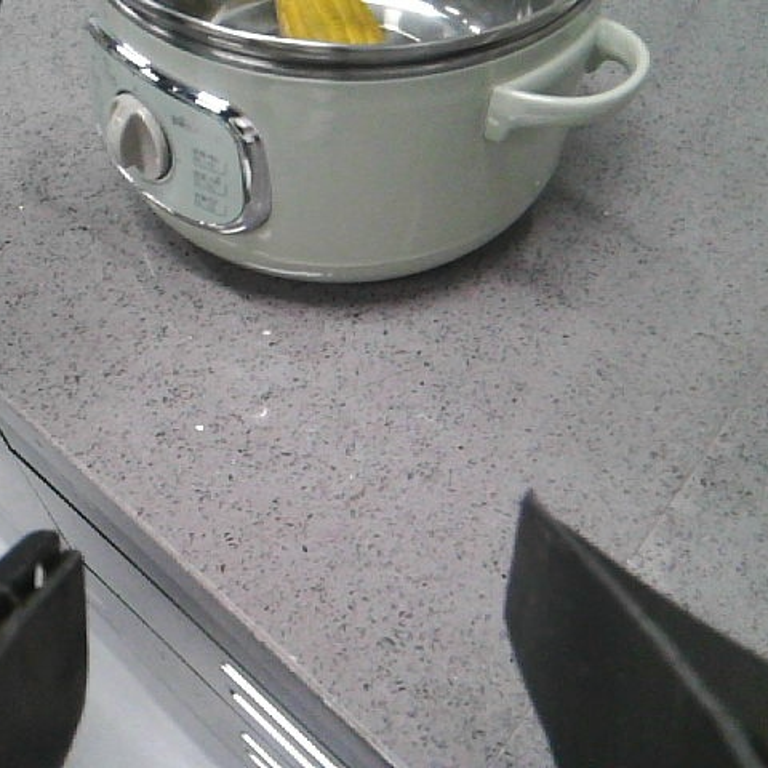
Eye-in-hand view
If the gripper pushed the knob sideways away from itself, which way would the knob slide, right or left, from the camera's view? left
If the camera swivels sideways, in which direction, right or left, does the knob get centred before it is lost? left
